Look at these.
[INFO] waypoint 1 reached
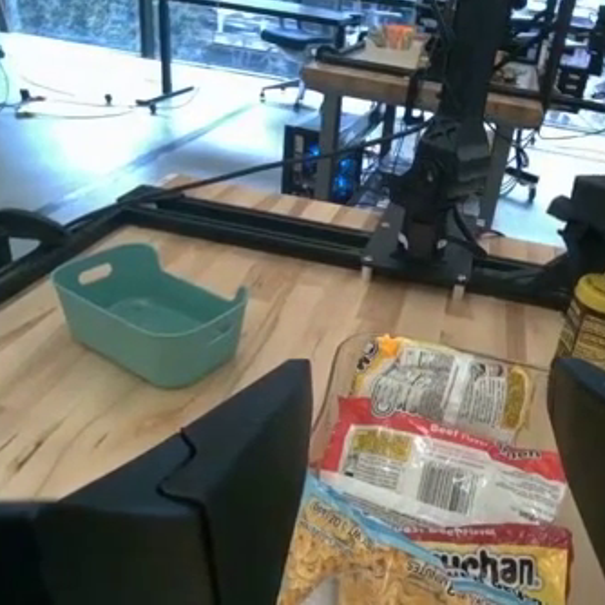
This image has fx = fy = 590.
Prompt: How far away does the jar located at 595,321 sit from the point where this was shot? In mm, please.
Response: 487

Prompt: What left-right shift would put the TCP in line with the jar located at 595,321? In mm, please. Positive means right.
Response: +162

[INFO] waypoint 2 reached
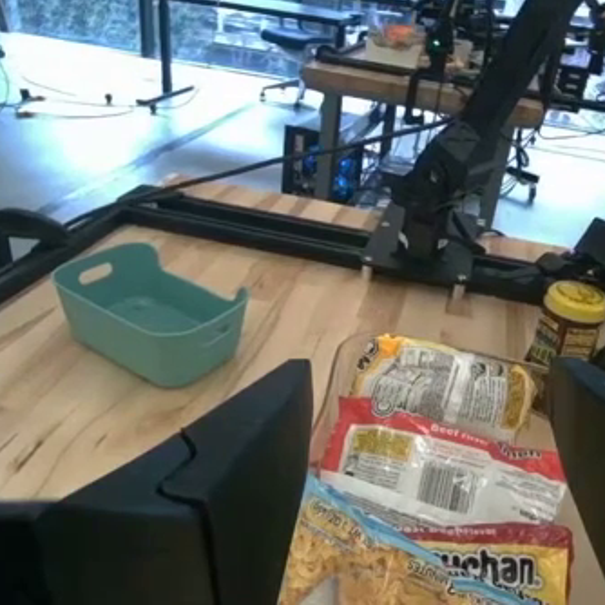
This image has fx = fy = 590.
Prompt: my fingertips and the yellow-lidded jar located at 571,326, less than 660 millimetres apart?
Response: Yes.

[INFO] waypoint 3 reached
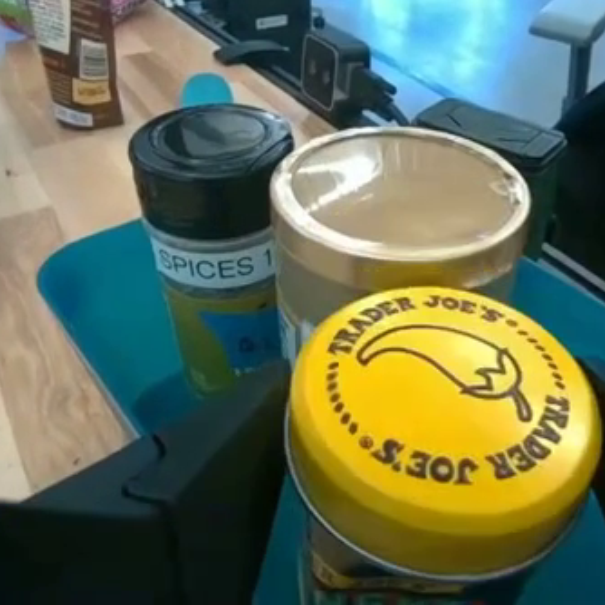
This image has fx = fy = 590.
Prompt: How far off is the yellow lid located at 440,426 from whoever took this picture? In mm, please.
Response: 79

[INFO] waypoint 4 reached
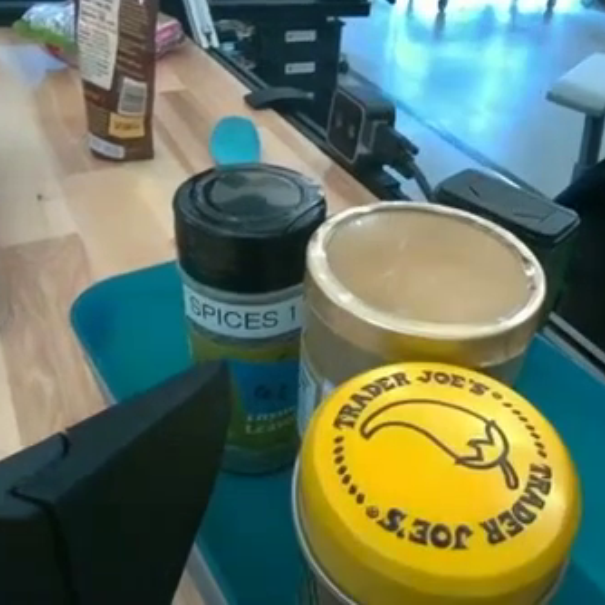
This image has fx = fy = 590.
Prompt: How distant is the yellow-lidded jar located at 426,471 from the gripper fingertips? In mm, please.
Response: 20

